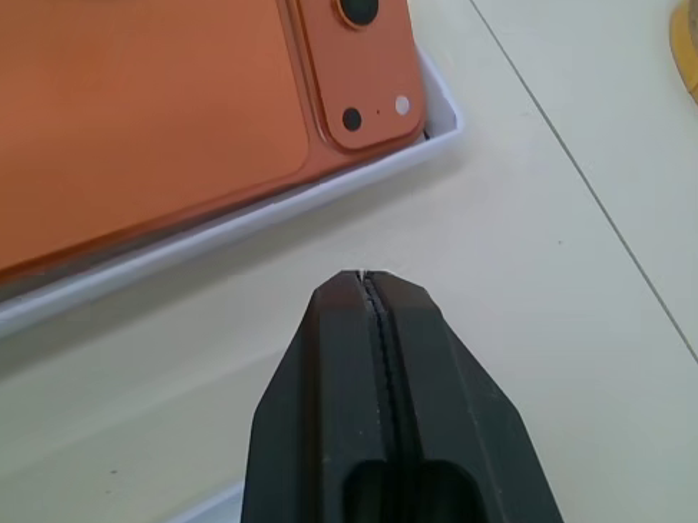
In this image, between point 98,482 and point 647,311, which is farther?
point 647,311

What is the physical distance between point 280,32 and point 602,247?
165 millimetres

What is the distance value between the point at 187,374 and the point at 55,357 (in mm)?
36

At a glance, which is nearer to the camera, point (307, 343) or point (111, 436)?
point (307, 343)

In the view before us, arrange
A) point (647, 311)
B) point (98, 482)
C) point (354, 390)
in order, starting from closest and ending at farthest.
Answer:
point (354, 390)
point (98, 482)
point (647, 311)

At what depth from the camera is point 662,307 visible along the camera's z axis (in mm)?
249

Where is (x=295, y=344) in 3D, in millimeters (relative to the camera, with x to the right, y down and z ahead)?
(-7, 11, 77)

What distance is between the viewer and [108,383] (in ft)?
0.507

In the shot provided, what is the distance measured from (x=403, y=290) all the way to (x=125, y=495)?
0.109 meters

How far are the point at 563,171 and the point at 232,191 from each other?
162 millimetres

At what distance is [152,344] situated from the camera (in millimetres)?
161

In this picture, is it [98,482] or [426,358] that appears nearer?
[426,358]

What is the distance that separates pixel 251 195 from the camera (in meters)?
0.164

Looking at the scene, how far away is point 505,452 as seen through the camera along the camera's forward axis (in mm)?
63

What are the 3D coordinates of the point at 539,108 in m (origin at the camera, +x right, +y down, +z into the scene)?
(0.088, -0.071, 0.267)

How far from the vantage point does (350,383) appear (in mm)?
66

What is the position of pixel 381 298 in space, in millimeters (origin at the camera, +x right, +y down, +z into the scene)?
(5, 5, 83)

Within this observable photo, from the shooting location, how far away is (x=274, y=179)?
168 millimetres

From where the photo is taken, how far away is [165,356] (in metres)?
0.162

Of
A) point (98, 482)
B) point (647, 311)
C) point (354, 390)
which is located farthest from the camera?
point (647, 311)

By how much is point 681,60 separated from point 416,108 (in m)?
0.211

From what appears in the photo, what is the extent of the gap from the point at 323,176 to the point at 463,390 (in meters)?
0.125

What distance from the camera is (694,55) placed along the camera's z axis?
31.4 cm
